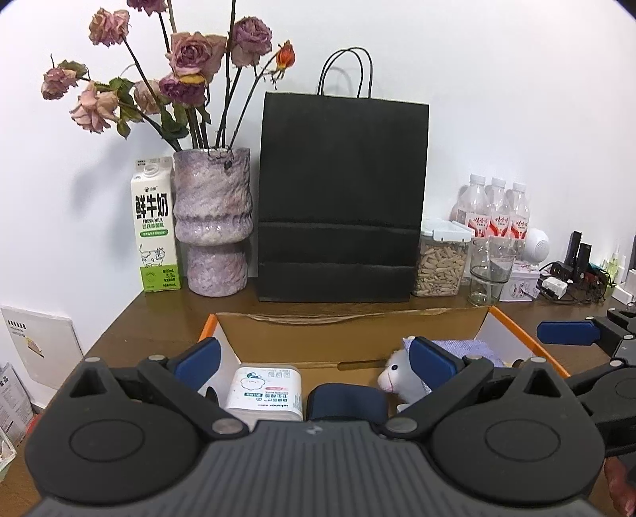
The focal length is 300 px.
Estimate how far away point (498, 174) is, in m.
0.537
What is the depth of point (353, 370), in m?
0.321
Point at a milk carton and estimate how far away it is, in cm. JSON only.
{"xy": [151, 180], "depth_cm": 42.0}
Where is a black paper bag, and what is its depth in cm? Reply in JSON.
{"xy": [343, 164], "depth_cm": 41.8}
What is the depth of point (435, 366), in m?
0.111
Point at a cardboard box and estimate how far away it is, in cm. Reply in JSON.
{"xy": [330, 348], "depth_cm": 31.9}
